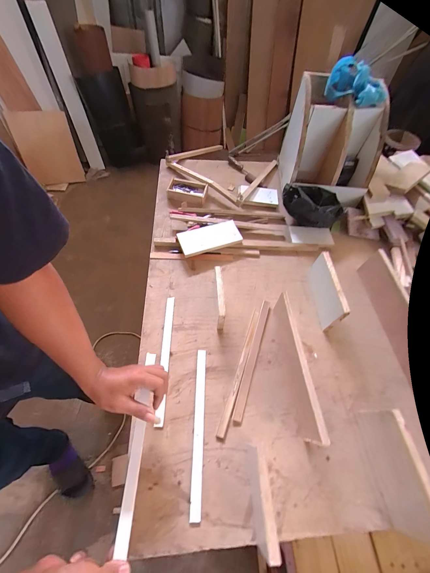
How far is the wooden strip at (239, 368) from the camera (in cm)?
56.0
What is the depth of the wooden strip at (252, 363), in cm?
58.3
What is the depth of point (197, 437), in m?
0.49
